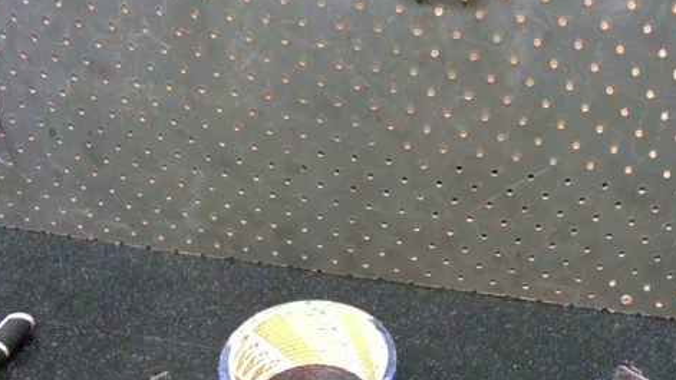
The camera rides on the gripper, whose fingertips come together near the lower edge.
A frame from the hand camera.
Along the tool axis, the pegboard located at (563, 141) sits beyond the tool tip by 24.3cm.
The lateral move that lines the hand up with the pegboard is 11.2cm right.
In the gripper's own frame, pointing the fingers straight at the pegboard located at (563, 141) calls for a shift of 11.2cm right and 2.4cm down.
